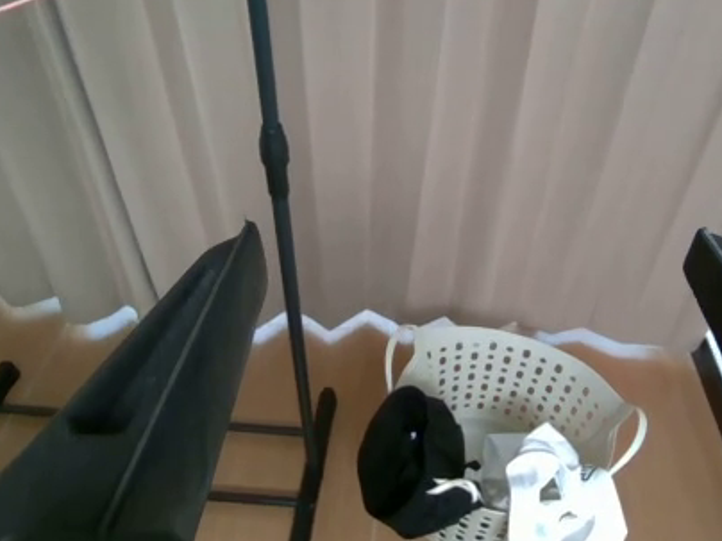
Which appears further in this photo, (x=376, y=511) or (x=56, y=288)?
(x=56, y=288)

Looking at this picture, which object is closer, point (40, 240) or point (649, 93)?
point (649, 93)

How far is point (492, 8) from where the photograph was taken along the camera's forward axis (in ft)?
3.170

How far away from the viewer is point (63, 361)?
1512mm

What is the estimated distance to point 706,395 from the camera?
1435 mm

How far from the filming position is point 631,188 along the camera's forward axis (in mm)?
1176

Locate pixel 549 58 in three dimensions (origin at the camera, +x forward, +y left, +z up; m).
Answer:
(1.000, -0.335, 0.378)

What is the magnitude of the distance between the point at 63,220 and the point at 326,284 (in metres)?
0.596

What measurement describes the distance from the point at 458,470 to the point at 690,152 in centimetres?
77.3

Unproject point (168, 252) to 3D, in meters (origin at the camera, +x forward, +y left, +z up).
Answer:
(1.405, 0.436, 0.040)

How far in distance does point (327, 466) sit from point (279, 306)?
1.504 ft

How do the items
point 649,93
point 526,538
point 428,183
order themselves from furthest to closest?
point 428,183, point 649,93, point 526,538

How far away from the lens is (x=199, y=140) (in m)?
1.183

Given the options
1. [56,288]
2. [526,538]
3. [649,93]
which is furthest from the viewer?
[56,288]

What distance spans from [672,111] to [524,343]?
0.535 metres

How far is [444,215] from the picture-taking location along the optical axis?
1.295 metres

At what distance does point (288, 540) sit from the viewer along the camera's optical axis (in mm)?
1179

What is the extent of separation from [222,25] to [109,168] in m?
0.391

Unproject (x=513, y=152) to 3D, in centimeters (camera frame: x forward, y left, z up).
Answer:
(114.1, -30.8, 23.6)

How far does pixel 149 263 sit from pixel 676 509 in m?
1.325

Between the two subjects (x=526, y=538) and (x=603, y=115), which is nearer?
(x=526, y=538)

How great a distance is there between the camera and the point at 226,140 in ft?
3.891

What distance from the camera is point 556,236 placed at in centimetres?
130.3
